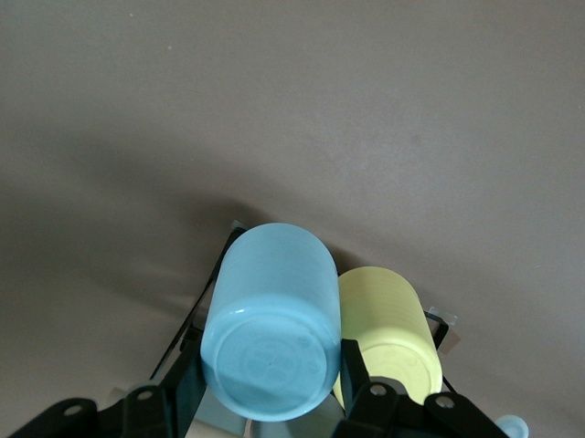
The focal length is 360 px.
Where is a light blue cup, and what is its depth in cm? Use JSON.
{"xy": [272, 328], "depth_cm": 14.5}
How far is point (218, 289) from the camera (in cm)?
17.4
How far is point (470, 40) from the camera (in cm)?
30.6
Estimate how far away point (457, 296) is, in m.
0.350
